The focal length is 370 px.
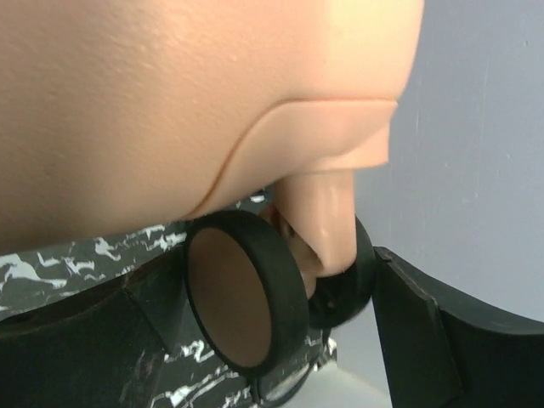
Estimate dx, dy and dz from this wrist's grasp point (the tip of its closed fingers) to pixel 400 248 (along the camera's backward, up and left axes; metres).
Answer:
(-0.247, -0.030, -0.140)

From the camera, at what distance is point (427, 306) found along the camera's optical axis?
8.1 cm

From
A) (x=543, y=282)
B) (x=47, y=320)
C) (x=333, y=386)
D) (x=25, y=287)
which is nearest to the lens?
(x=47, y=320)

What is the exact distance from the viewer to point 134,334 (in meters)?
0.098

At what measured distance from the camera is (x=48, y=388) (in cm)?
6.5

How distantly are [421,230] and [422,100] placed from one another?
0.131 metres

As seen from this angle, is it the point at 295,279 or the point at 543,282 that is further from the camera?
the point at 543,282

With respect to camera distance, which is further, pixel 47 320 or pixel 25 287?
pixel 25 287

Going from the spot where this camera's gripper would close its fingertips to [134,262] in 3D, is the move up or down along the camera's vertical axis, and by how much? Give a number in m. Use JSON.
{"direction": "down", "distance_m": 0.025}

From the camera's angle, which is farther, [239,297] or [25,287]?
[25,287]

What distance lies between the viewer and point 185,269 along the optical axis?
134 millimetres

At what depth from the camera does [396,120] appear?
363 mm

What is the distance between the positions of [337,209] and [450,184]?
0.277 meters

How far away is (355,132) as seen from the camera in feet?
0.293

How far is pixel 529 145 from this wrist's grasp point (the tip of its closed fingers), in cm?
25.4

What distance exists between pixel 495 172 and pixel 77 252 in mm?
335

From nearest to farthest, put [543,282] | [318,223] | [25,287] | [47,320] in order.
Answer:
[47,320], [318,223], [25,287], [543,282]

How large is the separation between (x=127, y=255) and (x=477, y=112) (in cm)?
30.8

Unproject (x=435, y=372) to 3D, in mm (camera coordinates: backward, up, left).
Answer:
(-77, -37, -35)

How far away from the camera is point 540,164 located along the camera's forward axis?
0.281 metres

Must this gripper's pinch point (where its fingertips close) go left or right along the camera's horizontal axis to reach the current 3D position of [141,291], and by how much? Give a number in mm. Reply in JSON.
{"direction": "left", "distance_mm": 38}

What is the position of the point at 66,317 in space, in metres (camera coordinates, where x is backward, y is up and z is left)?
(-0.075, -0.023, 0.041)

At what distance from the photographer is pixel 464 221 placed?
337 millimetres

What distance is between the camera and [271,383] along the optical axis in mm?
419

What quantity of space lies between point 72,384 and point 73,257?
0.207 metres

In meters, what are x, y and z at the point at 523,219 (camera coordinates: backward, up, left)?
(-0.299, -0.013, -0.215)

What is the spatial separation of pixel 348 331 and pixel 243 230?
1.368ft
